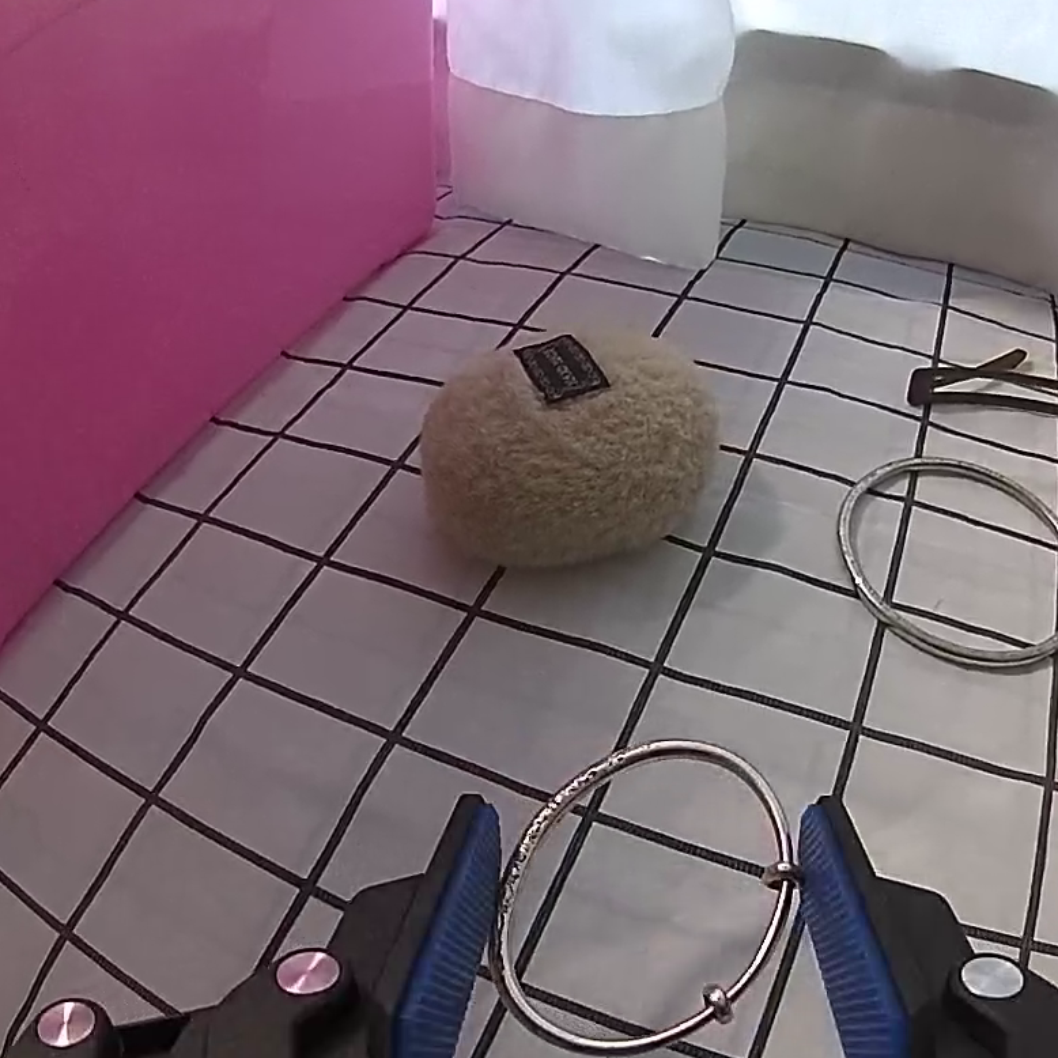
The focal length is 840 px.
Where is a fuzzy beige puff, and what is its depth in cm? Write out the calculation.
Position in the image: (525, 479)
Edge pixels: (424, 484), (716, 413)
Span in the image = √((716 - 424)² + (484 - 413)²) = 301 px
Physical span ≈ 7.2 cm
Distance = focal length · physical span / span in the image = 840 · 7.2 / 301 = 20.1 cm
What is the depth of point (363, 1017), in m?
0.07
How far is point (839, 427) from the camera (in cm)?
24.4
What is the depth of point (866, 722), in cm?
18.1
